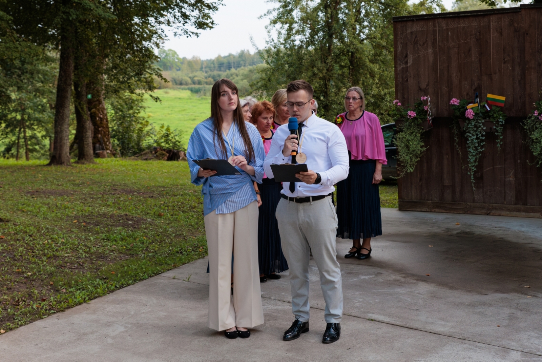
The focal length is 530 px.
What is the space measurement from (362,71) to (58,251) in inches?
697

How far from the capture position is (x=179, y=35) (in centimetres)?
1886

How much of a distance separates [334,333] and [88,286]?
2761 mm

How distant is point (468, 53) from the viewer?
29.2ft

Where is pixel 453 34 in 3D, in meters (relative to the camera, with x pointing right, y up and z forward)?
(3.10, 2.49, 9.01)

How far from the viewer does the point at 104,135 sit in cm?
2492

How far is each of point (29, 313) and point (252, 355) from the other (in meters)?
2.19

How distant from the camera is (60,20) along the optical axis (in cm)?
1508

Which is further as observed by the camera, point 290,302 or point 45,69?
point 45,69

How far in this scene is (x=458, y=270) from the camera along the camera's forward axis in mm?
5707

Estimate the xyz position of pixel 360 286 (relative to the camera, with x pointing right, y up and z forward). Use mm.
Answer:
(886, -1039, 5254)

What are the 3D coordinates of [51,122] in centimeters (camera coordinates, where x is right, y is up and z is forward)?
(-1258, 332, 3047)

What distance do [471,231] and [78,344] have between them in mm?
5814

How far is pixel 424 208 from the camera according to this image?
9.49 m

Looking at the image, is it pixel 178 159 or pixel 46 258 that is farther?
pixel 178 159

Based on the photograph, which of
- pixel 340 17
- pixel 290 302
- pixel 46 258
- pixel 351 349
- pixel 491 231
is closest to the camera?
pixel 351 349

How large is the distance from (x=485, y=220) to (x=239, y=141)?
580 cm

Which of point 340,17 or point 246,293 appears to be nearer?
point 246,293

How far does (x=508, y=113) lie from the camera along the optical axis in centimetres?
866

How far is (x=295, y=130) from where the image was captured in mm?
3584

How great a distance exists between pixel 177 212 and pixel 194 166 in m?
5.94

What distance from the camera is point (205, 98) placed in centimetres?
7394

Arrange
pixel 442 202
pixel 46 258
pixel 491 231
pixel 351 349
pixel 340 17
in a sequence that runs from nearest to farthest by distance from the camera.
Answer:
1. pixel 351 349
2. pixel 46 258
3. pixel 491 231
4. pixel 442 202
5. pixel 340 17
